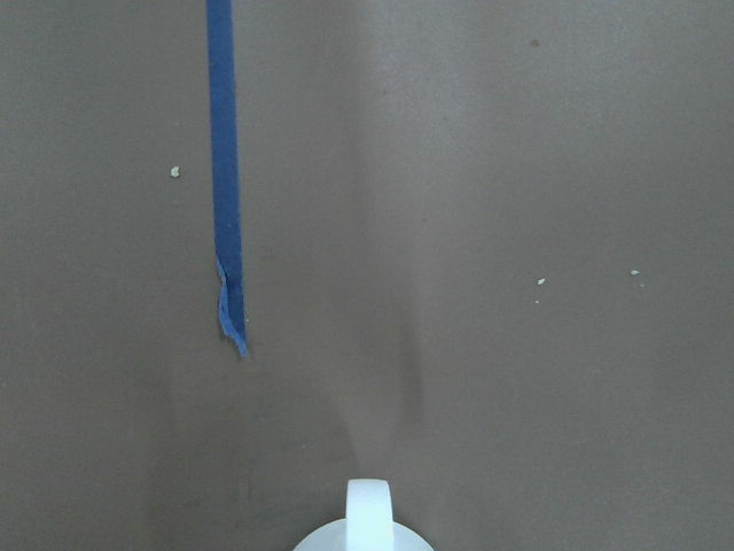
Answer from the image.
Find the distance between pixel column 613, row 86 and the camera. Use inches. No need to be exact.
Estimated at 8 inches.
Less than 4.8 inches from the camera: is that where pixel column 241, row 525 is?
No.
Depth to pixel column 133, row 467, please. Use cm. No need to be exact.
20 centimetres or so.
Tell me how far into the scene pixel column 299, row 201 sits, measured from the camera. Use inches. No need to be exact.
Depth: 8 inches.
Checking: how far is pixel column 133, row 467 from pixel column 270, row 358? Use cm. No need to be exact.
They're about 6 centimetres apart.
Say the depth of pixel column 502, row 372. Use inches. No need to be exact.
About 8 inches from the camera.
